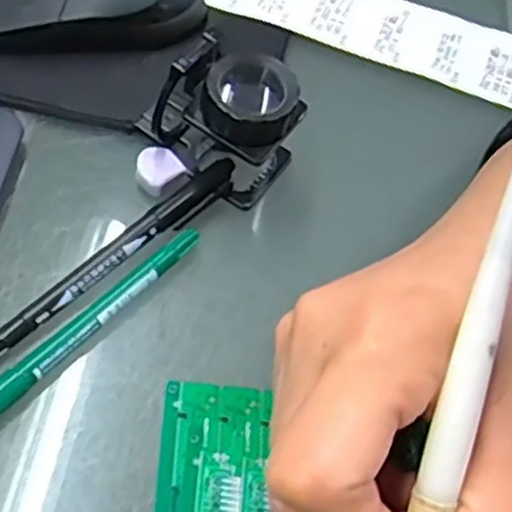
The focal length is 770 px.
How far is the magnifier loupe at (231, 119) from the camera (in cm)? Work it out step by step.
Opposite edges: (220, 34), (147, 193)
Actual size ≈ 7.6 cm
Size in pixels = sqrt((220 - 147)^2 + (193 - 34)^2) = 175 px
Distance from the camera = focal length * actual size / size in pixels = 770 * 7.6 / 175 = 33.4 cm
